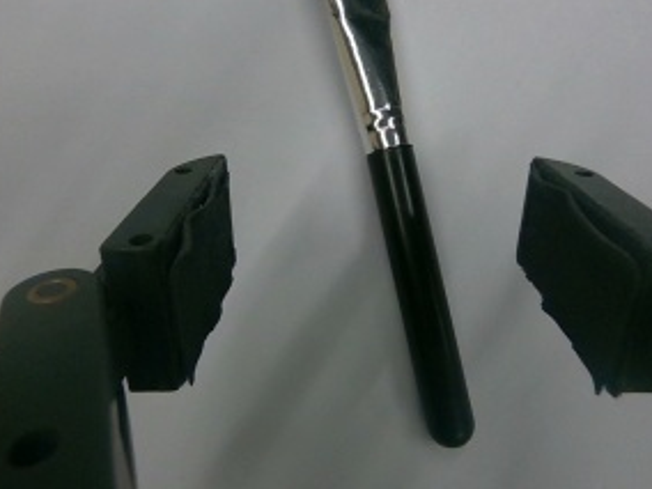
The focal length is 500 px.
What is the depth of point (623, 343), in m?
0.07
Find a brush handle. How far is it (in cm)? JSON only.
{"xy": [414, 265], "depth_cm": 12.3}
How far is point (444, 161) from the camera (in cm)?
13.3
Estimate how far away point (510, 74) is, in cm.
13.5
